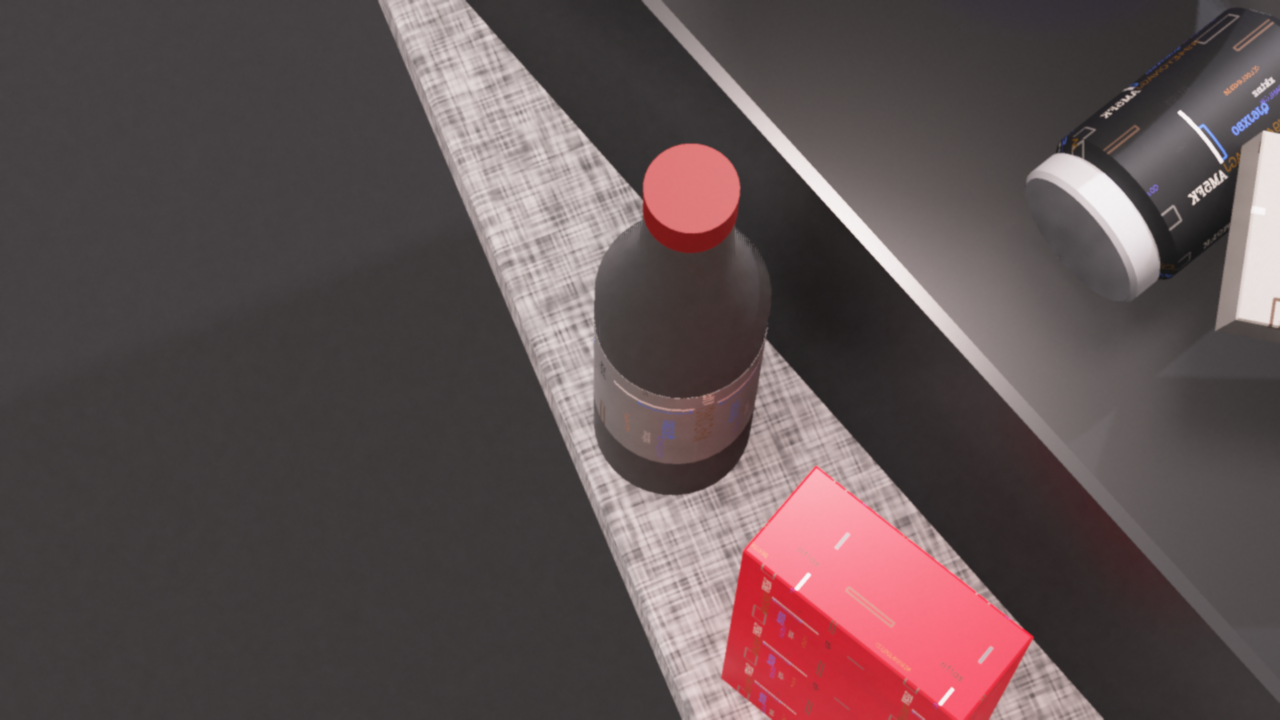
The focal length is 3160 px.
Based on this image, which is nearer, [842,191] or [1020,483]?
[1020,483]

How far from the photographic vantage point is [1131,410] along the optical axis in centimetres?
120.0

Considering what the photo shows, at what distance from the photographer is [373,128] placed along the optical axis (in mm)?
2038

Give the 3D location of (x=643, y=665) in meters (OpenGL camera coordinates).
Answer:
(0.002, -0.186, -1.924)

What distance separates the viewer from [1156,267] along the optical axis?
3.846 feet

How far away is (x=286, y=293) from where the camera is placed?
200.0cm

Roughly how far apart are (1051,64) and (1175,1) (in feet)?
0.19

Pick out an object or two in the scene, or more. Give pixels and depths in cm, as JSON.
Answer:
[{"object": "bottle", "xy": [679, 329], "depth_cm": 103.9}]

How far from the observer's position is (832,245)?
1.07 m

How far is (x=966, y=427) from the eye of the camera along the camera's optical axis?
1.07m

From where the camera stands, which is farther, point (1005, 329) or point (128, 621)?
point (128, 621)

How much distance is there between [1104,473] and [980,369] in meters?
0.18

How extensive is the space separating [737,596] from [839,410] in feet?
0.51

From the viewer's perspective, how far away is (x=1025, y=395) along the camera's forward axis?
1201mm

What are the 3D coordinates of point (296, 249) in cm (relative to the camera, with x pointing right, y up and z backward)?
(-21.9, 7.0, -201.0)

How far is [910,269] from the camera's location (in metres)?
1.22

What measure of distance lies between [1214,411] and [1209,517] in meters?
0.04

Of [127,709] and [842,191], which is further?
[127,709]
